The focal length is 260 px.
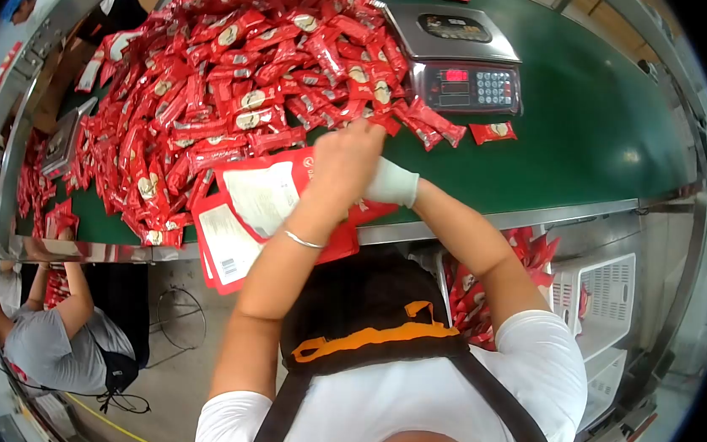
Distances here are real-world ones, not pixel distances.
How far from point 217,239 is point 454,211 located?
1.496 ft

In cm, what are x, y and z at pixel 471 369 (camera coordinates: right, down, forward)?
(12.3, 14.9, 21.2)

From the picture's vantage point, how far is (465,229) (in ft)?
1.196

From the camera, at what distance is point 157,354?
101.3 cm

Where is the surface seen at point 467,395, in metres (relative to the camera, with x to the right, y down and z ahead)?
(0.109, 0.160, 0.183)

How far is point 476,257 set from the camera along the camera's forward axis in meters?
0.373

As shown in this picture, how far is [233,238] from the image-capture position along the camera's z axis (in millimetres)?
508

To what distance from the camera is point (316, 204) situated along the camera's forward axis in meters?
0.295

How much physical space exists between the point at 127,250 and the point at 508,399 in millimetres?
805

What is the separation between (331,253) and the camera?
0.481m

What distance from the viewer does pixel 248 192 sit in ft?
1.270

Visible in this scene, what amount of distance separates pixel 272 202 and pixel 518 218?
56.0cm

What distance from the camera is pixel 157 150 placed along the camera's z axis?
18.06 inches

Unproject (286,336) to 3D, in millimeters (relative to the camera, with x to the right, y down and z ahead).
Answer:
(-152, 267, 541)

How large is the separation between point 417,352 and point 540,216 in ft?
1.767

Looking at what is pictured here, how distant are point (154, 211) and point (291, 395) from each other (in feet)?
1.564

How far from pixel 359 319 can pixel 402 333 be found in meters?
0.205

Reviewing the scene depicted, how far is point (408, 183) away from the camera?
0.356m
